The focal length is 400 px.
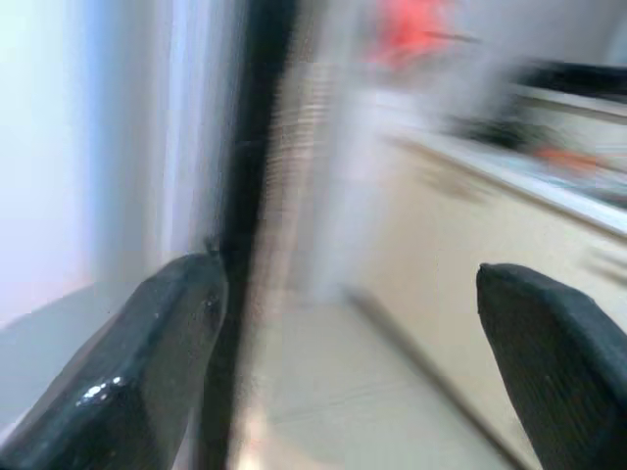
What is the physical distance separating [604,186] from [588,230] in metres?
0.14

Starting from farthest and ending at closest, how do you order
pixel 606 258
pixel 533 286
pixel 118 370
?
pixel 606 258
pixel 533 286
pixel 118 370

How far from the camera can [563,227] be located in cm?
87.8

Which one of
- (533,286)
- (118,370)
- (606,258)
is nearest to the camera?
(118,370)

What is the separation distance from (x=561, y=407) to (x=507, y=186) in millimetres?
935

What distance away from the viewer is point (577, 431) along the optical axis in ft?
0.21

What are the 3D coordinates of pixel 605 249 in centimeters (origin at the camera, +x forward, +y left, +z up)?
(85.2, -62.1, -2.7)

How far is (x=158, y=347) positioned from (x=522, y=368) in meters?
0.07

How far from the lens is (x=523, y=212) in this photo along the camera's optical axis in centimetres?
89.8

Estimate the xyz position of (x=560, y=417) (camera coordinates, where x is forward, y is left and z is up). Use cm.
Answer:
(6.8, -4.2, -3.1)

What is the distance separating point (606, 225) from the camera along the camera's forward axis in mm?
848

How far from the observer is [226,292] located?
102mm

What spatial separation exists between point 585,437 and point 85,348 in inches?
3.13

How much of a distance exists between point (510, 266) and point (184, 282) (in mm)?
73

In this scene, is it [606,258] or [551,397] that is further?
[606,258]

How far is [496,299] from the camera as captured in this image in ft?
0.30

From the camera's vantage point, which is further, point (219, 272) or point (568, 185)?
point (568, 185)

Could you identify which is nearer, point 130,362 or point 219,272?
point 130,362

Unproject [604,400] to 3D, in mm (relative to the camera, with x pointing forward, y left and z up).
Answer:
(59, -42, -24)

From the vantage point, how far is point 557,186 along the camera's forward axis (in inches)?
35.61

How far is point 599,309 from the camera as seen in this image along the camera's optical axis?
7.1 cm

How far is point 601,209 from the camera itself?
2.824 ft
